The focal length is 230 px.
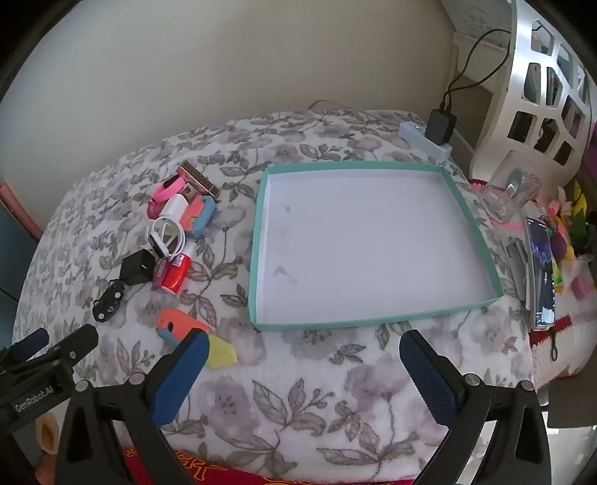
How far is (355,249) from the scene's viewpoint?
0.271 m

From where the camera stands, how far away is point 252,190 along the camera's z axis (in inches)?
13.46

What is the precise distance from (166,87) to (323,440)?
2.579 feet

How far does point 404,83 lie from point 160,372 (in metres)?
0.696

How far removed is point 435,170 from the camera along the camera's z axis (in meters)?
0.311

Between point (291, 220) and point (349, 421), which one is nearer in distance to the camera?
point (349, 421)

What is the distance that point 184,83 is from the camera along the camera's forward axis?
403mm

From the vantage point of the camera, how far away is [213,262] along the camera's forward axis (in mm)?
283

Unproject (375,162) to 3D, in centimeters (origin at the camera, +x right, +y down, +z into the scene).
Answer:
(11.0, -15.2, 31.1)

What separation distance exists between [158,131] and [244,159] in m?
0.398

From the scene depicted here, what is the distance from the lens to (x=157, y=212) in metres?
0.308

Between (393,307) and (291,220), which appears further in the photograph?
(291,220)

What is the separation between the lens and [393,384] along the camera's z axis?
7.63 inches

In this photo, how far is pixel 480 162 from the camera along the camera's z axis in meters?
0.313

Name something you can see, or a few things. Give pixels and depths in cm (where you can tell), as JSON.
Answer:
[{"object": "phone", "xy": [540, 276]}, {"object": "black adapter", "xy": [440, 126], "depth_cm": 30.7}, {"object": "yellow block", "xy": [223, 354], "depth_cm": 21.0}, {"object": "clear container", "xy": [513, 192]}]

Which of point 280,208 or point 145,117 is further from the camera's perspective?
point 145,117

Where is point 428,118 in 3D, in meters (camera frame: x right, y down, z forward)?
(0.362, -0.418, 0.493)

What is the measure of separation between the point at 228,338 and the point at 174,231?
0.577 ft
